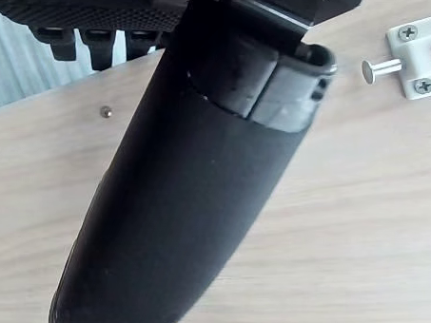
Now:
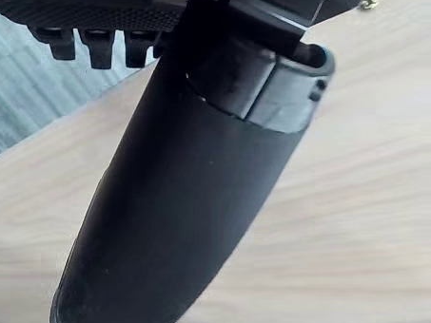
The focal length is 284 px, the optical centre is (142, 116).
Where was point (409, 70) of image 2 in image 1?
hidden
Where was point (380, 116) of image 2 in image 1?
hidden
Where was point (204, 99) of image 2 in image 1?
on the gripper
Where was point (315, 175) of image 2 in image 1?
hidden
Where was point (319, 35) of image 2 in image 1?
hidden
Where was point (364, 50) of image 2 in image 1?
hidden
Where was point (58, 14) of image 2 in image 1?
on the gripper
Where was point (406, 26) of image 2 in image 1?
hidden
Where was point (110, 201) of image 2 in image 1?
on the gripper
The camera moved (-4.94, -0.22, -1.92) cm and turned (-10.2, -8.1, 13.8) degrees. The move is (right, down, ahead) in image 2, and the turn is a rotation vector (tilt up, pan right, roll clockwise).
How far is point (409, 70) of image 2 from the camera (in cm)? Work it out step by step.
Same point in image 1: hidden, so can't triangulate
Depth by eye ~ 13.9 cm
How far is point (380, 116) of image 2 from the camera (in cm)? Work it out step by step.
Same point in image 1: hidden, so can't triangulate
Depth by eye ~ 15.1 cm
